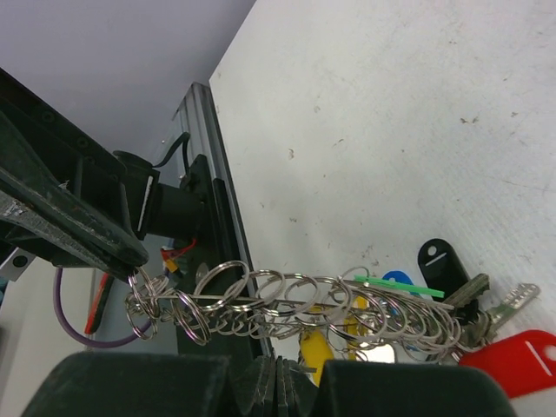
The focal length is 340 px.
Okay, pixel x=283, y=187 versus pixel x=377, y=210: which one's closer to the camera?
pixel x=377, y=210
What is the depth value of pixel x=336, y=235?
0.249 metres
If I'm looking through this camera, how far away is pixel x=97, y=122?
0.633 metres
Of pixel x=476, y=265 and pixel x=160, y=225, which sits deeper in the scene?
pixel x=160, y=225
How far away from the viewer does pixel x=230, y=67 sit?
0.481 metres
